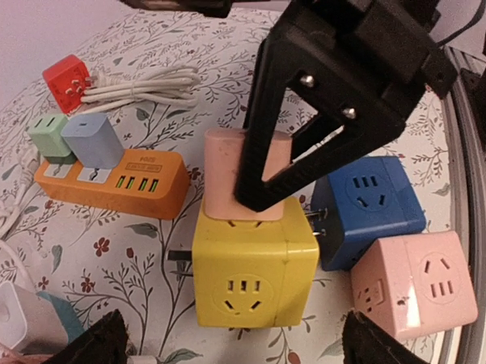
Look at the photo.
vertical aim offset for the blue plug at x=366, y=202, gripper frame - Up by 0.016 metres.
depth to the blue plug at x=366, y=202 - 0.151 metres.
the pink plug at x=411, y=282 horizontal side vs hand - Right.
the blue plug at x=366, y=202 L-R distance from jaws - Right by 0.078 metres.
